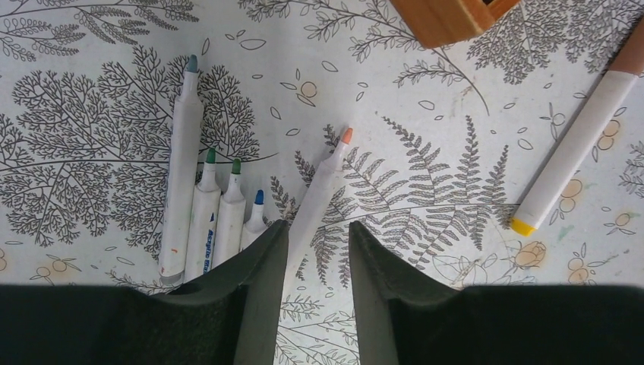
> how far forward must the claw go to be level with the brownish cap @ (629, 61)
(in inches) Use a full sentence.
Along the tool axis, the brownish cap @ (629, 61) sits beyond the tool tip by 2.6in.
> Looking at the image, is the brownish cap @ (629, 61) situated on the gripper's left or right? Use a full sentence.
To bring the tool in line with the brownish cap @ (629, 61), nudge it right.
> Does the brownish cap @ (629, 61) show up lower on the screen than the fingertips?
No.
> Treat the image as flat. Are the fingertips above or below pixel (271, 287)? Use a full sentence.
The fingertips appear above pixel (271, 287) in the image.
